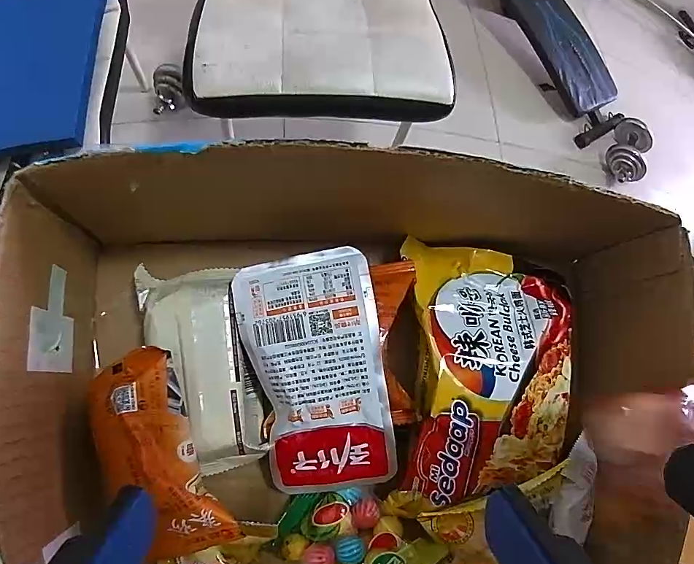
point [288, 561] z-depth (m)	0.215
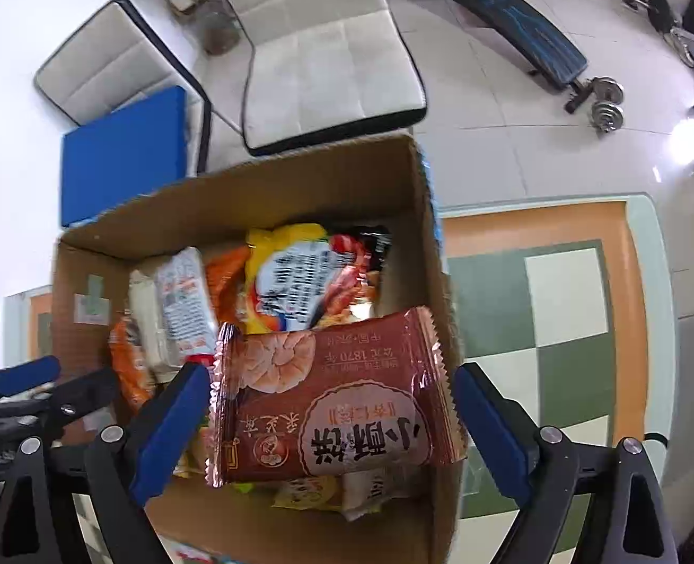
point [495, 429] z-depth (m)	0.079
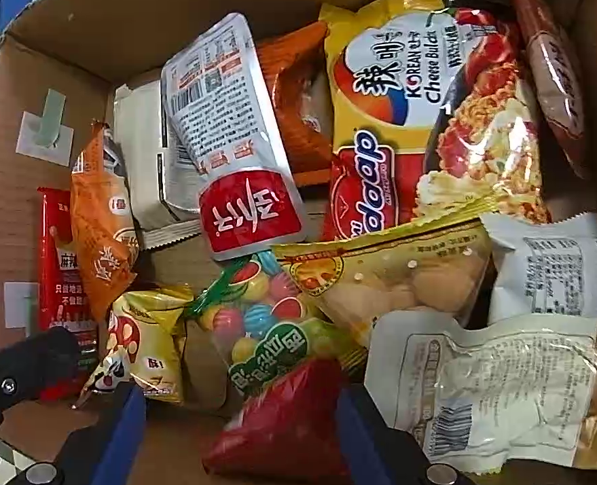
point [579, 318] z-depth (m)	0.114
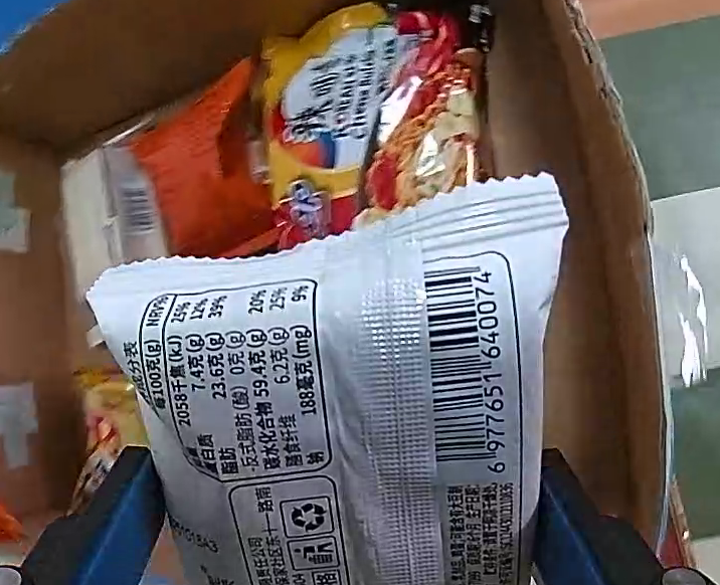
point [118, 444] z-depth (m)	0.281
